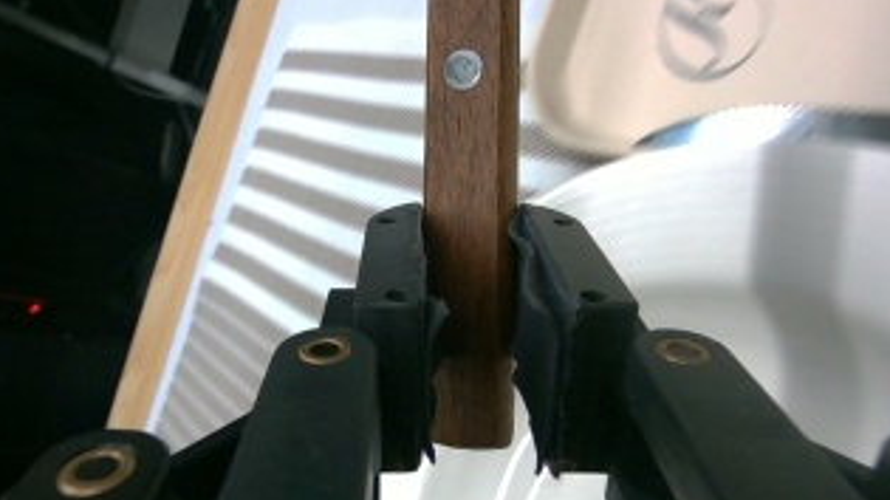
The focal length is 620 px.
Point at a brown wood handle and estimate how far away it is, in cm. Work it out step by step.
Pixel: (476, 379)
Opposite edges: (424, 194), (514, 196)
Apparent span = sqrt((514 - 424)**2 + (196 - 194)**2) = 90 px
Real span ~ 1.6 cm
Distance = focal length * real span / apparent span = 620 * 1.6 / 90 = 11.0 cm
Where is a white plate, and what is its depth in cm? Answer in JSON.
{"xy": [834, 255], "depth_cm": 12.1}
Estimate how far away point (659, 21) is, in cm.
18.8
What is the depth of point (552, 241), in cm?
9.9
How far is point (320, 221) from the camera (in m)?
0.29
